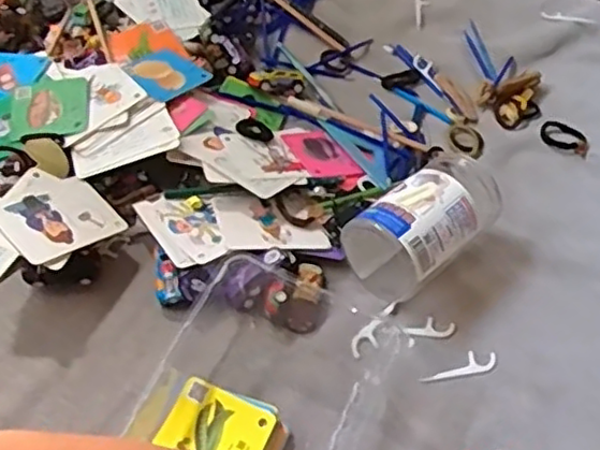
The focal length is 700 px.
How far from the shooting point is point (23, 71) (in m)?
0.72

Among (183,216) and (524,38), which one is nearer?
(183,216)

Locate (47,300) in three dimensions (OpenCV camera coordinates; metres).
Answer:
(-0.220, 0.065, 0.602)

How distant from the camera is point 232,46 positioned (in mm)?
801

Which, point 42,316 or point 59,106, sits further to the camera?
point 59,106

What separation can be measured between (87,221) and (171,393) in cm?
17.0

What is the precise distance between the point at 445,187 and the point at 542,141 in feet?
0.76

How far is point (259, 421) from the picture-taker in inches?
20.52

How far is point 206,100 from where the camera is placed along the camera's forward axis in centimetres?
72.8

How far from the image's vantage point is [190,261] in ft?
1.95

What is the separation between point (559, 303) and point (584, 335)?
0.116 feet

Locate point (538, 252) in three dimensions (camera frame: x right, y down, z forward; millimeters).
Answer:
(231, 27, 683)

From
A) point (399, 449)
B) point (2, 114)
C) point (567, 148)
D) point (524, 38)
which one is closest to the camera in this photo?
point (399, 449)

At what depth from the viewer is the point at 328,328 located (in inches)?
23.88

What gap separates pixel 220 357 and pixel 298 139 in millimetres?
263

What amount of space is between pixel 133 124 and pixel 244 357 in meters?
0.26

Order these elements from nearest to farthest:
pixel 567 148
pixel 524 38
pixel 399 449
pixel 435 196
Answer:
1. pixel 399 449
2. pixel 435 196
3. pixel 567 148
4. pixel 524 38

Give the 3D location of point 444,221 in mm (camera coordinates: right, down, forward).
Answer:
(124, -3, 600)

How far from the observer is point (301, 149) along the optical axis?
72.2cm

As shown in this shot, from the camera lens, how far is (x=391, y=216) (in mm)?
593

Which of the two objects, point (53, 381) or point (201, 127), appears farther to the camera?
point (201, 127)

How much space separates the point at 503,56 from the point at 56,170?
549 mm

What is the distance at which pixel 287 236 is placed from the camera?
64.0 cm
